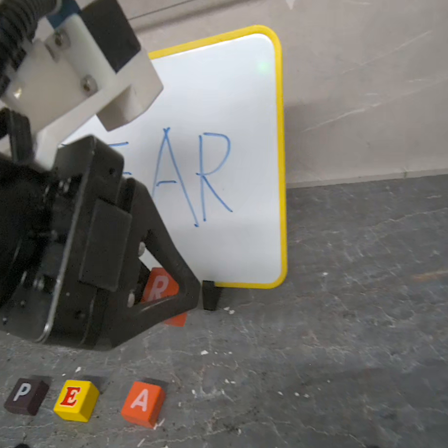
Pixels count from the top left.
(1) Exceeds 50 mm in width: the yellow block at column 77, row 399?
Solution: no
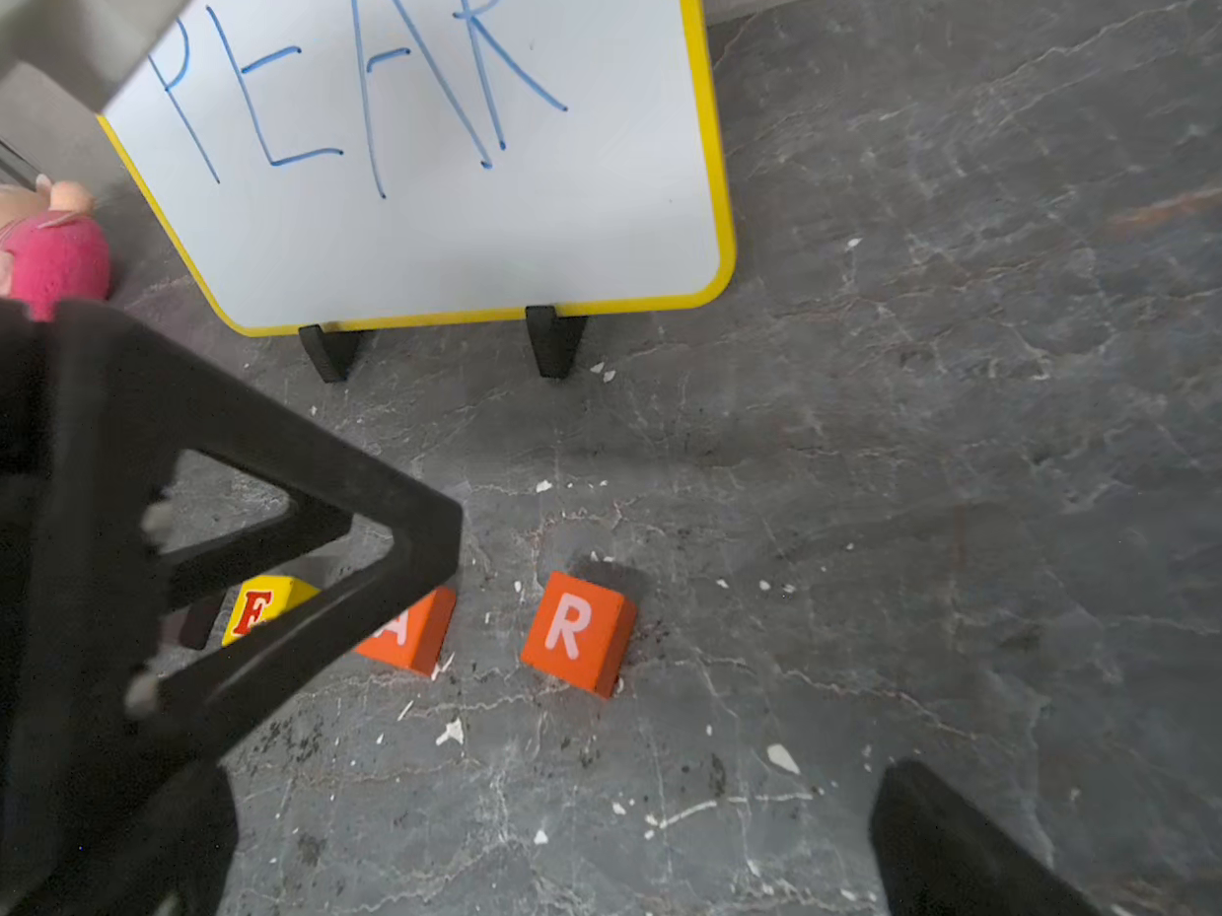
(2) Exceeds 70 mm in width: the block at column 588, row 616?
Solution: no
